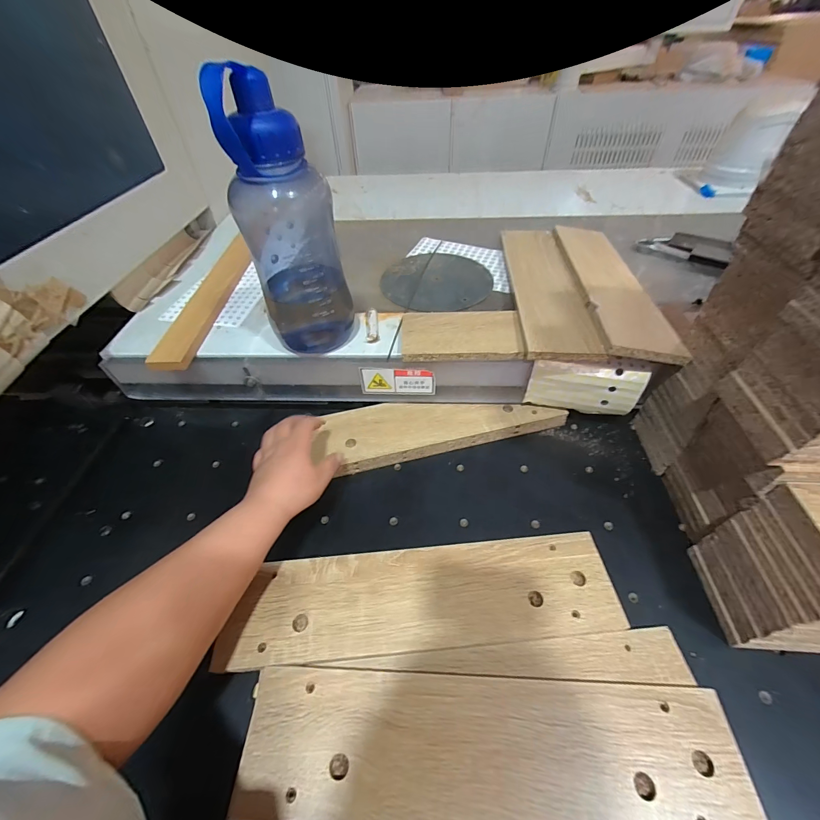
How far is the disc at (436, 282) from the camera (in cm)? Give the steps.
Edges: (379, 282), (493, 282)
Physical size ~ 18.7 cm
Apparent size = 493 - 379 = 114 px
Focal length ~ 360 px
Depth = focal length * physical size / apparent size = 360 * 18.7 / 114 = 59.1 cm
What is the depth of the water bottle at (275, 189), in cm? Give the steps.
Edges: (246, 64), (317, 353)
Physical size ~ 33.7 cm
Apparent size = sqrt((317 - 246)**2 + (353 - 64)**2) = 298 px
Depth = focal length * physical size / apparent size = 360 * 33.7 / 298 = 40.7 cm
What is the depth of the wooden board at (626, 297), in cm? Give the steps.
Edges: (559, 226), (659, 362)
Physical size ~ 24.3 cm
Apparent size = sqrt((659 - 559)**2 + (362 - 226)**2) = 169 px
Depth = focal length * physical size / apparent size = 360 * 24.3 / 169 = 51.8 cm
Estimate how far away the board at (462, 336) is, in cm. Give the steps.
Edges: (400, 338), (522, 335)
Physical size ~ 16.0 cm
Apparent size = sqrt((522 - 400)**2 + (338 - 335)**2) = 122 px
Depth = focal length * physical size / apparent size = 360 * 16.0 / 122 = 47.2 cm
